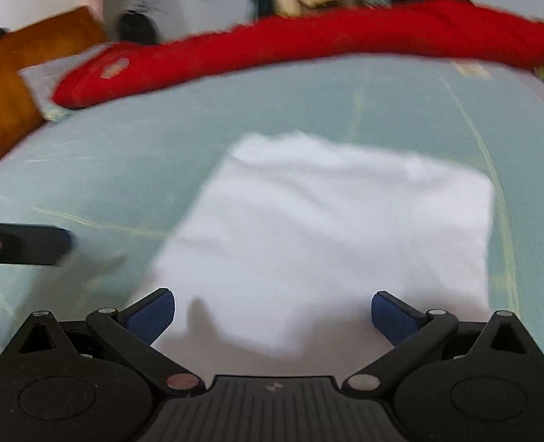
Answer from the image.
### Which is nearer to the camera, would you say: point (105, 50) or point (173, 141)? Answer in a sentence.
It looks like point (173, 141) is nearer.

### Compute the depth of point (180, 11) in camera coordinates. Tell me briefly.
Roughly 82.5 inches.

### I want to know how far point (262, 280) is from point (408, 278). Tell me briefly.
Looks like 3.2 inches.

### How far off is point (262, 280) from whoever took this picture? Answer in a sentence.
The depth is 6.9 inches.

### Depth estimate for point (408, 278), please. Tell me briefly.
Roughly 5.9 inches.

